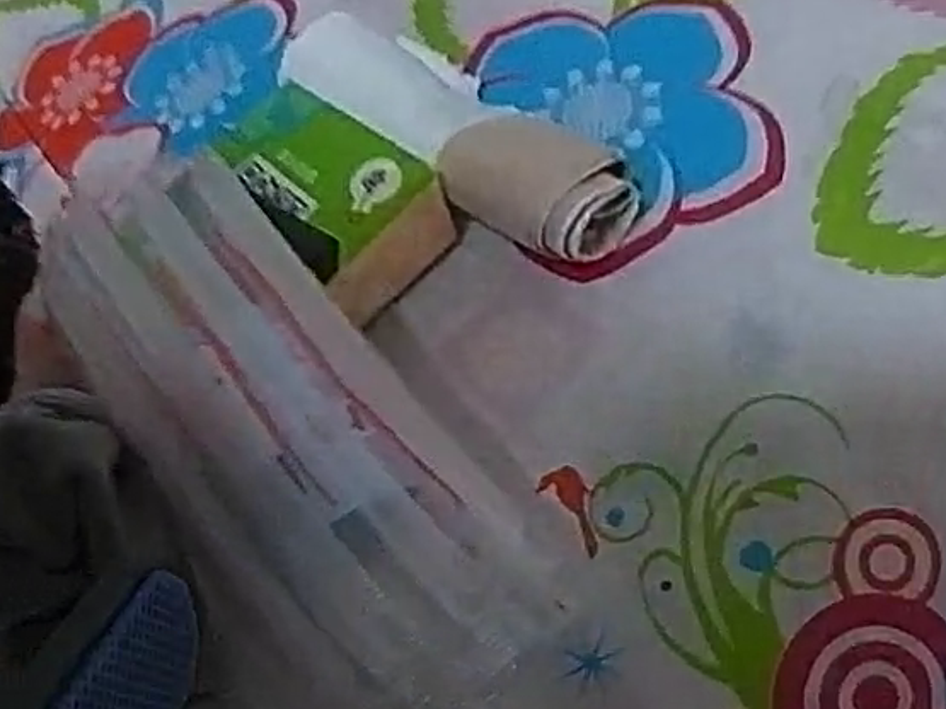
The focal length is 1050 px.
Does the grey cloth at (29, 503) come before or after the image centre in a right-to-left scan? after
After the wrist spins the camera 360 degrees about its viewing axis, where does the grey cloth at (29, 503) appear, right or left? left
